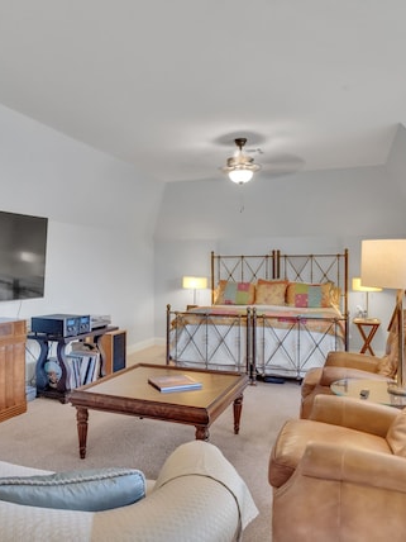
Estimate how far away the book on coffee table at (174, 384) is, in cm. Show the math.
Opposite edges: (150, 385), (200, 382)
True span ≈ 36.9 cm
Span in pixels = √((200 − 150)² + (385 − 382)²) = 50 px
Focal length ≈ 420 px
Depth = focal length × true span / span in pixels = 420 × 36.9 / 50 = 310.0 cm
